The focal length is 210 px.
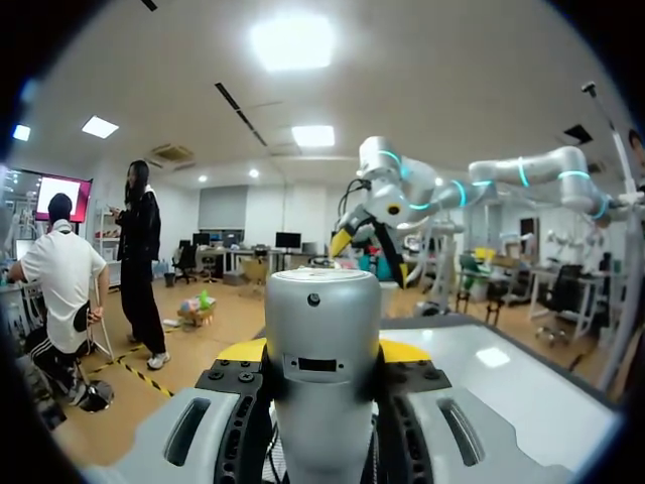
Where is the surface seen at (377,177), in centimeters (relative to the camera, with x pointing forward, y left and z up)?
(42.0, -10.4, 14.9)

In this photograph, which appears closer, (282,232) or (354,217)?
(354,217)

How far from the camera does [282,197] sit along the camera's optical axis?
194.83 inches

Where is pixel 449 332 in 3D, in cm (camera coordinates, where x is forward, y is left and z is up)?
(48.6, -33.6, -22.7)

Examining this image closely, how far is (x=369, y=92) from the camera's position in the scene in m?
1.848

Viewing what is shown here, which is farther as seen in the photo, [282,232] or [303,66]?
[282,232]

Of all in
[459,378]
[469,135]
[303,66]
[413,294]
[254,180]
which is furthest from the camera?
[254,180]

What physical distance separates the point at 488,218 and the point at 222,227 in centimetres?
638.5

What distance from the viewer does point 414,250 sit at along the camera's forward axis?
4788mm

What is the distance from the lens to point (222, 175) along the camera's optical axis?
14.641ft

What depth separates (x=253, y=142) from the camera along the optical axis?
3.079 meters

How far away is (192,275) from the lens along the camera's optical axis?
4628 millimetres

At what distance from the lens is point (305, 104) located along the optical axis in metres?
2.134

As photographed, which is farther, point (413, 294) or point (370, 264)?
point (413, 294)

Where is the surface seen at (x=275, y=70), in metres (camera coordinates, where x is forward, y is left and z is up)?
(1.473, 0.501, 1.730)

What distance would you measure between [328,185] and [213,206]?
306.4 centimetres

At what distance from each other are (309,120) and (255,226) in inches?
122.05

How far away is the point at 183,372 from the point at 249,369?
175.7cm

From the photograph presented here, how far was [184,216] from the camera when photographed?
480.7cm

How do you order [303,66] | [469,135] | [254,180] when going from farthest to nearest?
[254,180]
[469,135]
[303,66]

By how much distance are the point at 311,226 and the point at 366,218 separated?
455.4 centimetres

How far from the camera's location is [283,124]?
102.29 inches

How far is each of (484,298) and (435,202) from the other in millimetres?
3850
